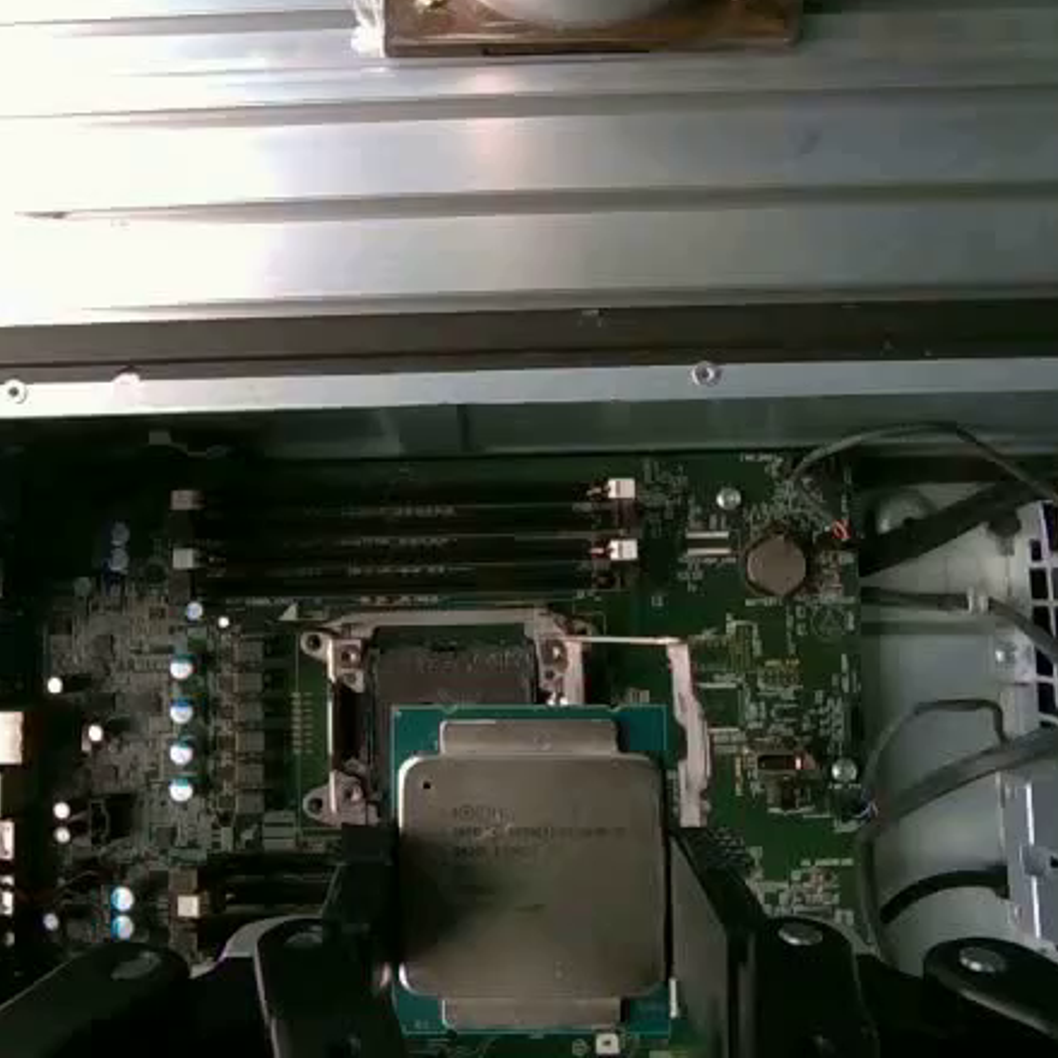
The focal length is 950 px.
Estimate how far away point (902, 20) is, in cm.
36.5
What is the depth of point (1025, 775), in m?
0.25
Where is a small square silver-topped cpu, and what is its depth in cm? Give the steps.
Pixel: (532, 823)
Endpoints: (528, 720), (536, 1014)
Apparent span = sqrt((536 - 528)**2 + (1014 - 720)**2) = 294 px
Real span ~ 4.5 cm
Depth = focal length * real span / apparent span = 950 * 4.5 / 294 = 14.5 cm
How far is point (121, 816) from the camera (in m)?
0.33
